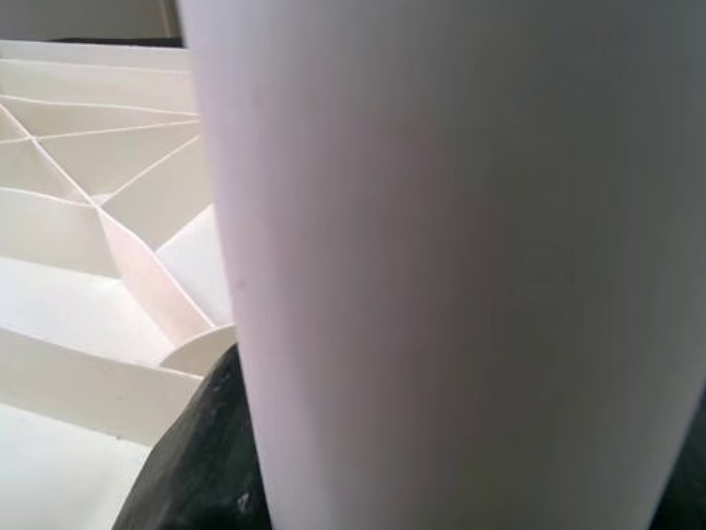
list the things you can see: whitish tapered object, cream-white ribbed panel, dark object
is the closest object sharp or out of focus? out of focus
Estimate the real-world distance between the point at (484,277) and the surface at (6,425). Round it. about 6 in
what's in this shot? A blurry, smooth whitish tapered object fills most of the view, with a cream-white ribbed panel to its left and something dark behind it.
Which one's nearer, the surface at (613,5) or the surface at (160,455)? the surface at (613,5)
